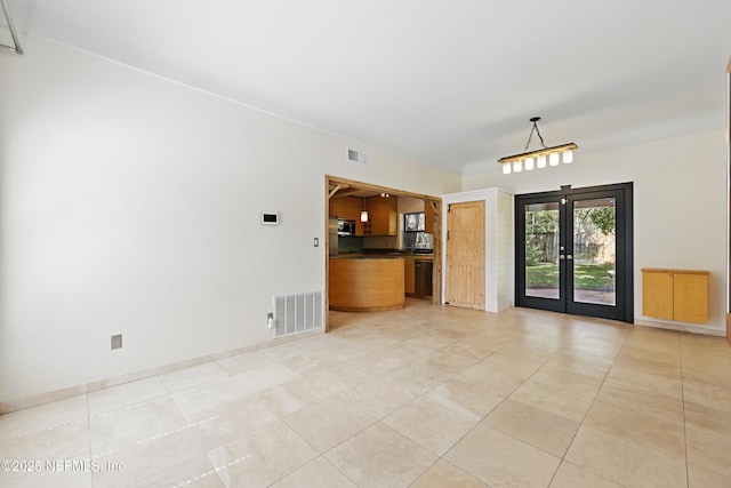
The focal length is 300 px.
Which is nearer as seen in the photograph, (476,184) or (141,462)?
(141,462)

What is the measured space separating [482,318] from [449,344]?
1.74 meters

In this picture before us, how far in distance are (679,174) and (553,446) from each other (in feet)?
16.4

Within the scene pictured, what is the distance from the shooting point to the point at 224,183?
3393mm

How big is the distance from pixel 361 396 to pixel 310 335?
5.94 feet

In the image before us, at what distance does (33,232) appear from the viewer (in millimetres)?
2400

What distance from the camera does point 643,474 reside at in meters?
1.66

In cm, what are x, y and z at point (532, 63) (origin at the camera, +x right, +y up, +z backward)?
(153, 165, -275)

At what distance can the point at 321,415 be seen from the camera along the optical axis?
225 cm

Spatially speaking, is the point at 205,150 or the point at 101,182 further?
the point at 205,150

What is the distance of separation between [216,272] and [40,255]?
135cm

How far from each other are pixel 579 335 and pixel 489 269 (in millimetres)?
1893

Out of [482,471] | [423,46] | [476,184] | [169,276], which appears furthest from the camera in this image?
[476,184]

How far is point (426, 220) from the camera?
7055 millimetres

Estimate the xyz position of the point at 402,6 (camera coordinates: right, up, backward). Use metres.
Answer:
(0.26, 1.67, -2.11)

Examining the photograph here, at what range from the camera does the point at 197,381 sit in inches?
112

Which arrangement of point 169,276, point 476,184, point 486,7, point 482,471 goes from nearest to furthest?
point 482,471, point 486,7, point 169,276, point 476,184

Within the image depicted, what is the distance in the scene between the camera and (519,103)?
140 inches

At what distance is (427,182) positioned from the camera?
246 inches

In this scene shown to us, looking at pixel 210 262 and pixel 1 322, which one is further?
pixel 210 262

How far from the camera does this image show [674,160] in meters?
4.58

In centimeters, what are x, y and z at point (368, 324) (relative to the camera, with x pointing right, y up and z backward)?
(5, -130, -489)

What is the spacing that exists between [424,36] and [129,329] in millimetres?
3671
